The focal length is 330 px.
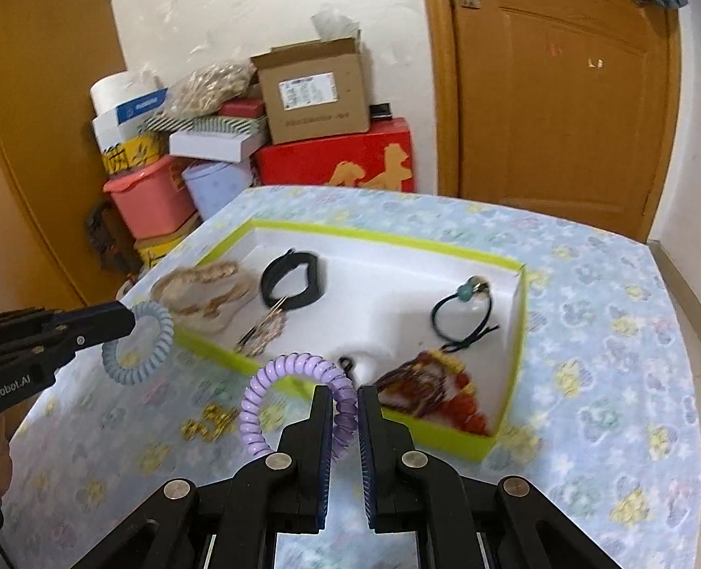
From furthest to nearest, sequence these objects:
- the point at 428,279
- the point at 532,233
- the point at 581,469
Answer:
the point at 532,233
the point at 428,279
the point at 581,469

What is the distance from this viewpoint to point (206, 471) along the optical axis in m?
0.169

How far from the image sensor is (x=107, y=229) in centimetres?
73.8

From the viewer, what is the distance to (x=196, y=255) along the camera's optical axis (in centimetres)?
37.0

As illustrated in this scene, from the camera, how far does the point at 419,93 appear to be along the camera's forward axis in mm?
802

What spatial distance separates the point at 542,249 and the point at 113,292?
1.024 meters

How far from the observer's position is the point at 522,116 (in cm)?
76.1

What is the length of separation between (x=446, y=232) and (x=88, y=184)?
3.022ft

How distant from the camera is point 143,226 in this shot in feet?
2.629

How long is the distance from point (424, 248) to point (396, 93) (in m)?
0.747

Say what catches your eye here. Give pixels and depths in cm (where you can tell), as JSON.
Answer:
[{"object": "table", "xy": [611, 383], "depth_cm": 17.4}, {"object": "green tray", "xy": [510, 372], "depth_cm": 17.9}, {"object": "blue hair tie", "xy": [138, 351]}, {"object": "purple coil tie", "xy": [290, 393]}]

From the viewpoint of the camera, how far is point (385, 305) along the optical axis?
0.262 metres

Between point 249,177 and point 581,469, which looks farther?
point 249,177

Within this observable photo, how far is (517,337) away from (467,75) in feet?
2.683

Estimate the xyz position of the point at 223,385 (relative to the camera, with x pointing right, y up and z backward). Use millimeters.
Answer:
(-93, -73, -221)

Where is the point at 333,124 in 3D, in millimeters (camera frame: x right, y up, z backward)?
(-39, 395, -741)

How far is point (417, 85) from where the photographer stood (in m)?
0.787

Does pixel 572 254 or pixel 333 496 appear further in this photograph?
pixel 572 254
